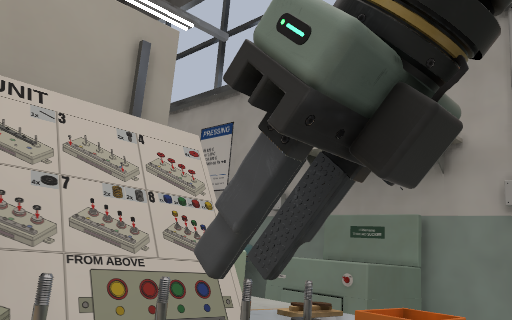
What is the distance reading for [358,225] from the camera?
2.510 m

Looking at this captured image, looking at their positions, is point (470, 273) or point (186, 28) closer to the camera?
point (470, 273)

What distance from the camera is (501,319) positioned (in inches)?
77.87

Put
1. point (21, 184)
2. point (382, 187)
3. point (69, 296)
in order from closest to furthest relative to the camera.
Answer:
point (69, 296), point (21, 184), point (382, 187)

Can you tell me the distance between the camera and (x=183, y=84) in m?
4.485

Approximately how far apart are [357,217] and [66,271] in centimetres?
227.6

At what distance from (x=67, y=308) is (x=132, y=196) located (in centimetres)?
15.1

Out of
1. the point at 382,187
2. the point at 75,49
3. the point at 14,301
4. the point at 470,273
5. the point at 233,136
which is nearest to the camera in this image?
the point at 14,301

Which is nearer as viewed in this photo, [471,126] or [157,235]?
[157,235]

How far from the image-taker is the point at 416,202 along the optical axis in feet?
7.793

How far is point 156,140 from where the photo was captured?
0.580 m

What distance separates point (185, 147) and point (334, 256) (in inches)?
83.87

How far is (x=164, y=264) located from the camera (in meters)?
0.468

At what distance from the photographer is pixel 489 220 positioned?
2098 millimetres

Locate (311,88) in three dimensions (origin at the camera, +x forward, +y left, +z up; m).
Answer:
(0.153, -0.019, 0.025)

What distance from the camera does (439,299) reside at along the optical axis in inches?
86.08

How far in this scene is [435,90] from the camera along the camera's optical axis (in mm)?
186

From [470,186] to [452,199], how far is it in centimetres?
10.9

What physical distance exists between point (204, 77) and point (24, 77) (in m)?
3.729

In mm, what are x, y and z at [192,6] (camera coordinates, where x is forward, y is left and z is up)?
(4663, 678, 1640)

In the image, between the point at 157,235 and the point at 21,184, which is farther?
the point at 157,235

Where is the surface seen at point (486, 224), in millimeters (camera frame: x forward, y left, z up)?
(2104, -1111, -311)

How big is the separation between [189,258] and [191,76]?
4066 mm
